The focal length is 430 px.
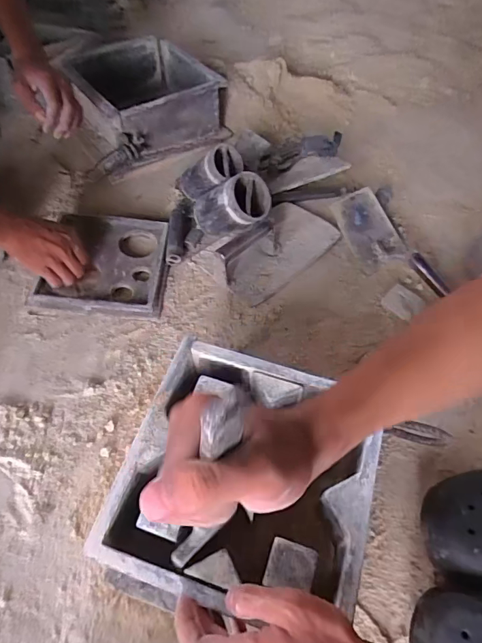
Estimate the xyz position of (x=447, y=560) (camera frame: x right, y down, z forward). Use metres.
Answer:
(0.207, 0.239, 0.435)

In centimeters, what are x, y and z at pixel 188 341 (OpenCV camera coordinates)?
(-5.7, 2.2, 47.9)

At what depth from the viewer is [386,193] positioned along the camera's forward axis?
0.815m

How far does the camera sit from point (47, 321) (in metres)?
0.651

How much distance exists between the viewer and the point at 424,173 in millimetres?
903

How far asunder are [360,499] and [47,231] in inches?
20.85

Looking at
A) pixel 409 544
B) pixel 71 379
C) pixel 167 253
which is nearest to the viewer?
pixel 409 544

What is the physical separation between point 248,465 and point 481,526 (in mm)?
362

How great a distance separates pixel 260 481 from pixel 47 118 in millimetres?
679

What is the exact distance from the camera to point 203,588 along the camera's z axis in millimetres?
355

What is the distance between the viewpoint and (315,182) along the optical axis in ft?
2.677

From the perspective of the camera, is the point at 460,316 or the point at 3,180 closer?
the point at 460,316

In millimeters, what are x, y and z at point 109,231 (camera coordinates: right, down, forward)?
(-220, -149, 724)

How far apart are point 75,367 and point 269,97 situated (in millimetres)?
680

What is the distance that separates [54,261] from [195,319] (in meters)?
0.219

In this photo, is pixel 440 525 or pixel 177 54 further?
pixel 177 54

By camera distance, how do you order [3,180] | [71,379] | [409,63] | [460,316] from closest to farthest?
[460,316], [71,379], [3,180], [409,63]

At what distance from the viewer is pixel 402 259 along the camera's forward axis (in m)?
0.707

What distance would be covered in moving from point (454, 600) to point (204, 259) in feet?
1.765

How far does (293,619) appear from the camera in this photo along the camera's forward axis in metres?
0.299

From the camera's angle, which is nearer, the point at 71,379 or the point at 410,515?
the point at 410,515

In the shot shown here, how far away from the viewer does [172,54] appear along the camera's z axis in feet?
2.847

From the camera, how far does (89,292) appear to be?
67.3 centimetres
